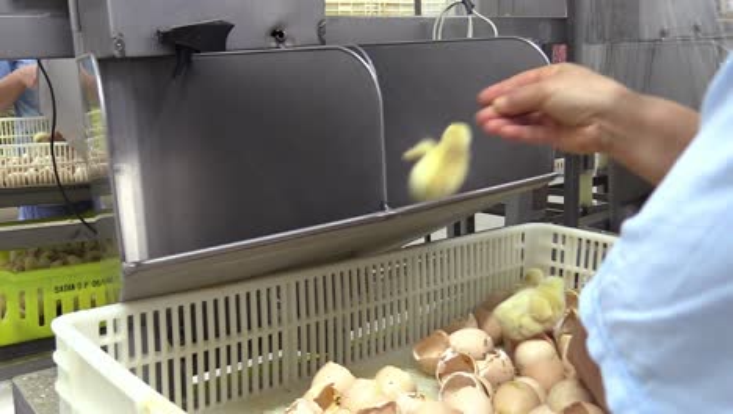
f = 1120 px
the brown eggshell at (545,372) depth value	1.39 metres
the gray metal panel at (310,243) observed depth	1.28 metres
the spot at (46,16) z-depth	1.24 metres
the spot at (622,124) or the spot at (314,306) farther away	the spot at (314,306)
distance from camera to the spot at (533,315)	1.46 metres
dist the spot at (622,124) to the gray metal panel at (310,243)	0.42 metres
